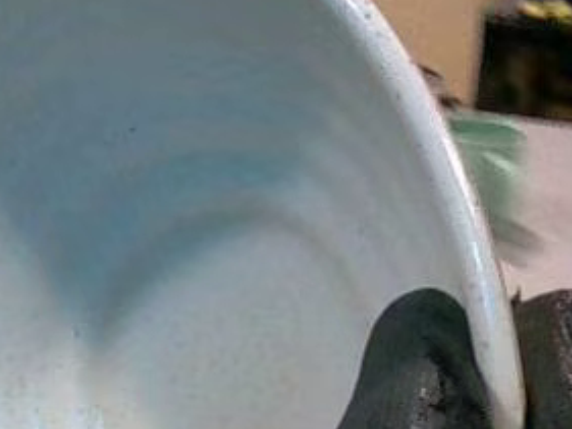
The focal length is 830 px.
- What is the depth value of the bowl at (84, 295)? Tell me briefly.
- About 15.7 centimetres from the camera.
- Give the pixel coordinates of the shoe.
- There isn't a shoe in this view.
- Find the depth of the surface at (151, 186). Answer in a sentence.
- That's 14.6 centimetres.
